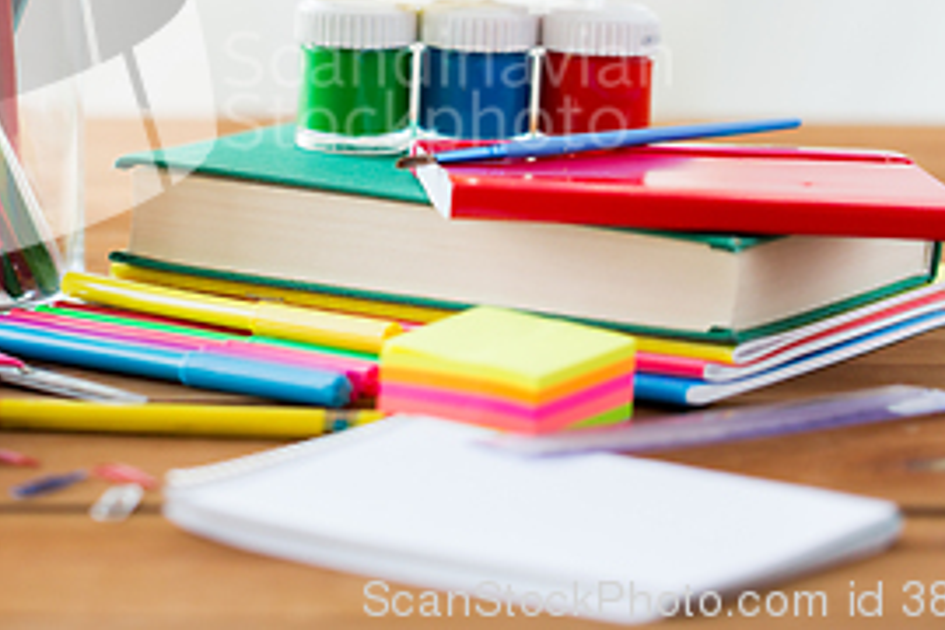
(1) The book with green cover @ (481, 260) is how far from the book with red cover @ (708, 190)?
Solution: About 7.3 centimetres
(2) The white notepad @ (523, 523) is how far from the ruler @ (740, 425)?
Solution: About 10.6 centimetres
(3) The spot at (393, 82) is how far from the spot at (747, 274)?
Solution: About 15.4 centimetres
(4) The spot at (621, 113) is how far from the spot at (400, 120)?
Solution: About 7.1 centimetres
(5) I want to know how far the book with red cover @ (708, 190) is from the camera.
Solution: About 77.2 centimetres
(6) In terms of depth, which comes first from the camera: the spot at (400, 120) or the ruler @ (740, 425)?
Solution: The ruler @ (740, 425)
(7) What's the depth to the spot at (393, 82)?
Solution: About 87.3 centimetres
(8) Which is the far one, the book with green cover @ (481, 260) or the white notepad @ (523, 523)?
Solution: The book with green cover
